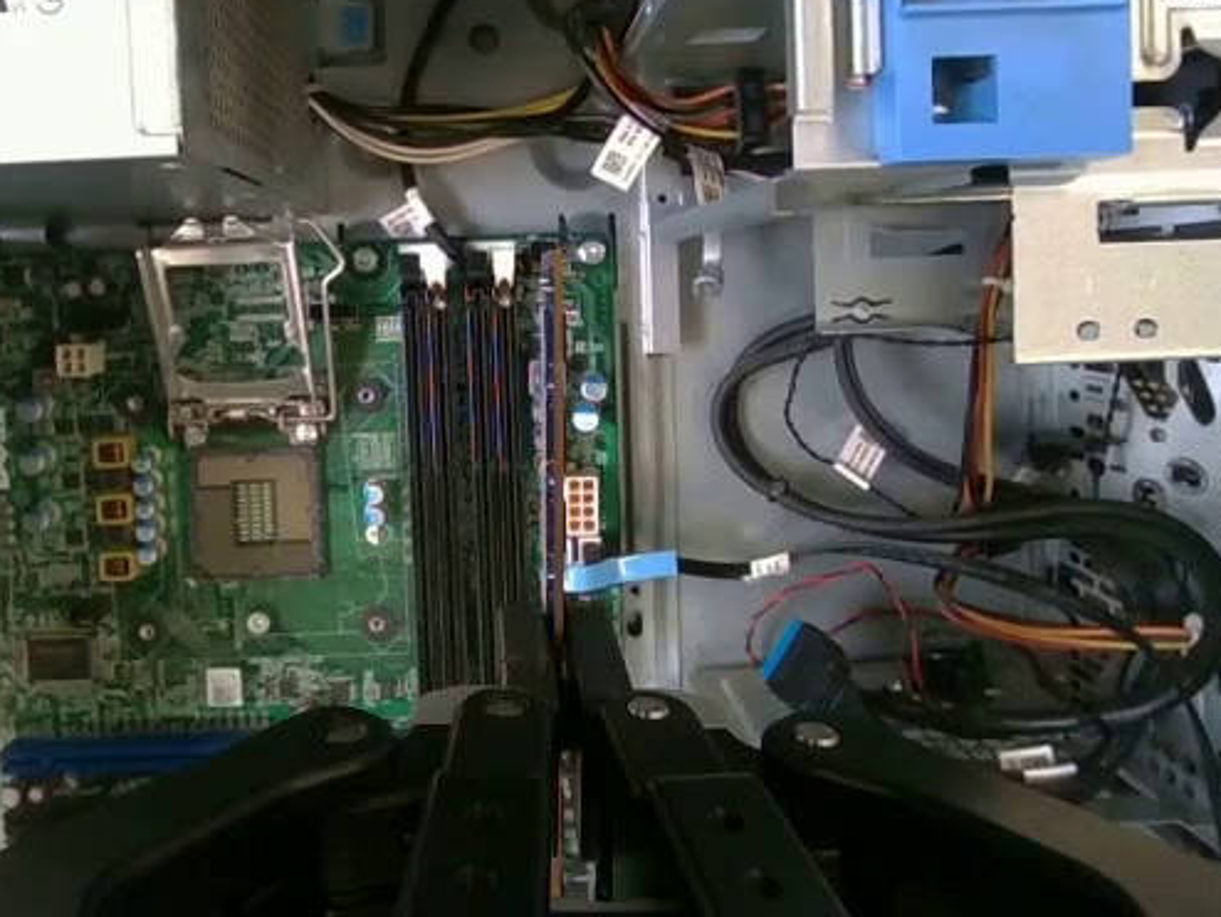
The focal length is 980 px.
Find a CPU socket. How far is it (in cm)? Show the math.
Pixel: (253, 522)
Opposite edges: (194, 517), (322, 511)
Apparent size = √((322 − 194)² + (517 − 511)²) = 128 px
True size ≈ 4.2 cm
Depth = focal length × true size ÷ apparent size = 980 × 4.2 ÷ 128 = 32.2 cm
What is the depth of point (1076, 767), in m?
0.243
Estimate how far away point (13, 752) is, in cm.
31.9
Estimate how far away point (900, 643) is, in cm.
32.2
